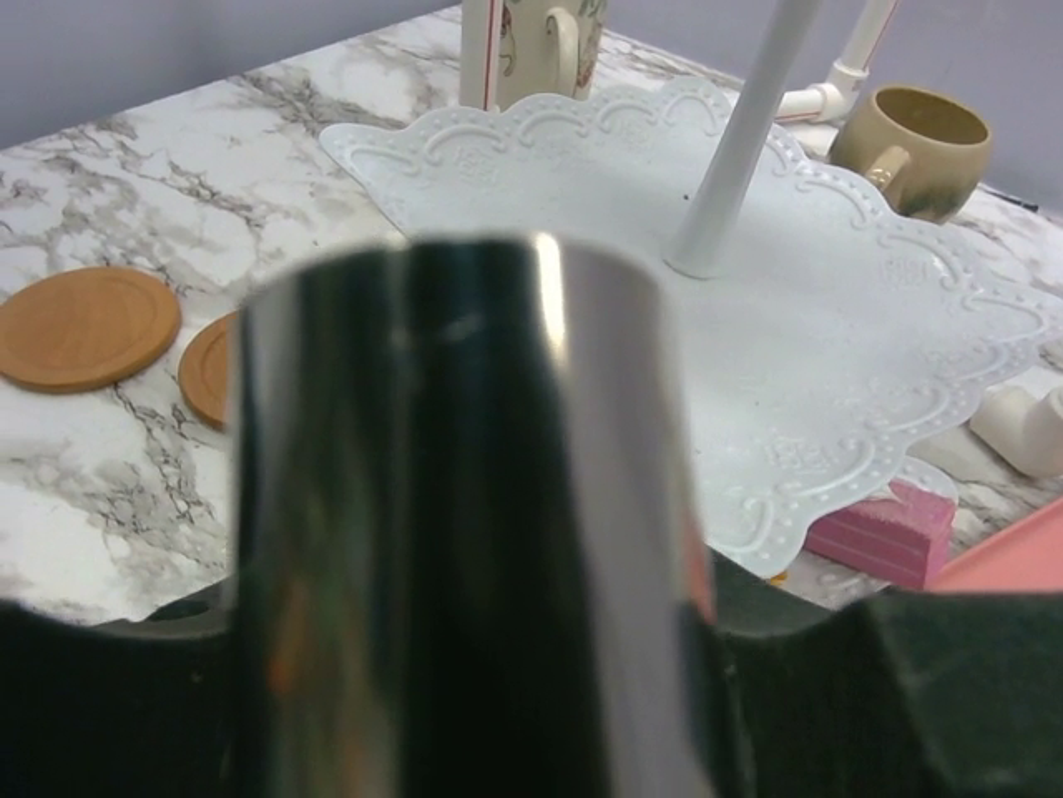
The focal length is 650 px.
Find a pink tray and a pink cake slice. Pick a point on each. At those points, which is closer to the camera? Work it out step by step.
Pink tray: at (1020, 561), depth ≈ 31.9 cm
Pink cake slice: at (887, 539), depth ≈ 27.5 cm
Comparison: 27.5 < 31.9
Closer: pink cake slice
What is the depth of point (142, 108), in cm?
49.1
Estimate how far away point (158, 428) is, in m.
0.312
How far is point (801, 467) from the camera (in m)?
0.165
